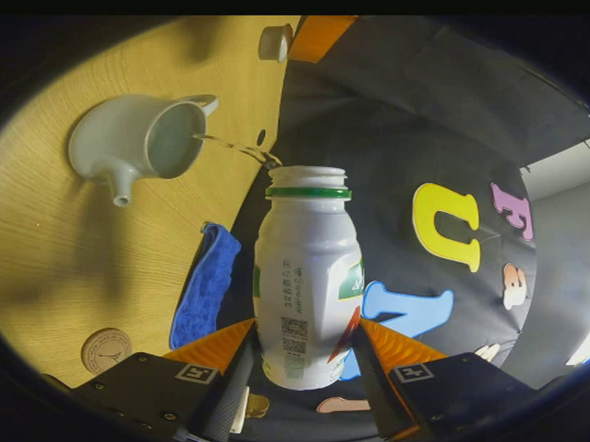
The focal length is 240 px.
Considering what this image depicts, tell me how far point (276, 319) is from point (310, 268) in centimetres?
3.6

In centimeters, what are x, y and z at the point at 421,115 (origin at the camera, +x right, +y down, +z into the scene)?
(48.2, -49.0, 73.8)

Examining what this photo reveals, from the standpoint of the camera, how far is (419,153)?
2.161ft

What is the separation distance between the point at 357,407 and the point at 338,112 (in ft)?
3.309

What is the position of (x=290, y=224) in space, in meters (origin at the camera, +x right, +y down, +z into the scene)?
(-0.002, 0.001, 0.100)

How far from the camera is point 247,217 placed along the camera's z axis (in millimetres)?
539

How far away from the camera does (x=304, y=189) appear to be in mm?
99

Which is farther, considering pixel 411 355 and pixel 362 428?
pixel 362 428

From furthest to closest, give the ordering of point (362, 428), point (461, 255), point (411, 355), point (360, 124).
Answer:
point (360, 124)
point (461, 255)
point (362, 428)
point (411, 355)

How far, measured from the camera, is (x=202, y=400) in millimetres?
48

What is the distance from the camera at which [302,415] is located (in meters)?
0.339

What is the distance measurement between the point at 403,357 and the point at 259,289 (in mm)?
78

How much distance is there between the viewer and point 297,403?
13.98 inches

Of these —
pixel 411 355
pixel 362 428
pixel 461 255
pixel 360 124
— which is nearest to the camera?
pixel 411 355

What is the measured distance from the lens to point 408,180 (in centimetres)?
63.5

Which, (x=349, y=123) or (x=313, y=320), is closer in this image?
(x=313, y=320)

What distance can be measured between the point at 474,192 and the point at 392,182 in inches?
12.59

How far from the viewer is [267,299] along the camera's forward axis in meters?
0.104

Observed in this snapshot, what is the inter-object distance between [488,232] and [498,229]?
68 millimetres

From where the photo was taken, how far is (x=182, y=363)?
6.8cm

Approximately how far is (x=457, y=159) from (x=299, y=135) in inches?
21.72

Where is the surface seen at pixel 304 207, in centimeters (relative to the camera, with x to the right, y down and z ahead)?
(0.4, -0.7, 9.9)
